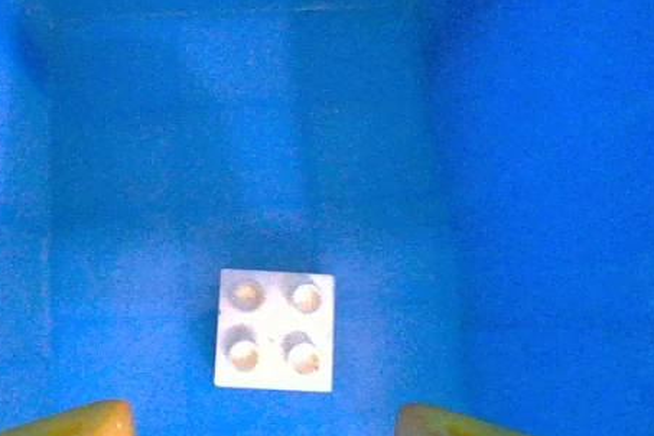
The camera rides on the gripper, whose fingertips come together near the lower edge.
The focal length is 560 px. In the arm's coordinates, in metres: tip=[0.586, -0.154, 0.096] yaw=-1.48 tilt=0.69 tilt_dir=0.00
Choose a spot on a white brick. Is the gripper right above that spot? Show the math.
White brick: at (276, 331)
Going straight down, the gripper lands at: (246, 396)
Error right in the image ≈ 0.007 m
Error up in the image ≈ 0.018 m
Image right, in the arm's axes = (cos(yaw), sin(yaw)) = (cos(-1.48), sin(-1.48)) = (0.091, -0.996)
Image up, in the arm's axes = (-sin(yaw), cos(yaw)) = (0.996, 0.091)
Move = error right * image right + error up * image up = 0.007 * (0.091, -0.996) + 0.018 * (0.996, 0.091) = (0.019, -0.005) m
Goal = tip + move = (0.586, -0.154) + (0.019, -0.005) = (0.605, -0.159) m
Length of the move = sqrt(0.019^2 + (-0.005)^2) = 0.01965 m
Lined up (within 0.02 m)? 0.01965 < 0.02, so yes
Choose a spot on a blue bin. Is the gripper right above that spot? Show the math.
Blue bin: at (559, 171)
Going straight down, the gripper lands at: (246, 396)
Error right in the image ≈ 0.068 m
Error up in the image ≈ 0.053 m
Image right, in the arm's axes = (cos(yaw), sin(yaw)) = (cos(-1.48), sin(-1.48)) = (0.091, -0.996)
Image up, in the arm's axes = (-sin(yaw), cos(yaw)) = (0.996, 0.091)
Move = error right * image right + error up * image up = 0.068 * (0.091, -0.996) + 0.053 * (0.996, 0.091) = (0.059, -0.063) m
Goal = tip + move = (0.586, -0.154) + (0.059, -0.063) = (0.645, -0.217) m
Length of the move = sqrt(0.059^2 + (-0.063)^2) = 0.086 m
Lined up (within 0.02 m)? 0.086 >= 0.02, so no
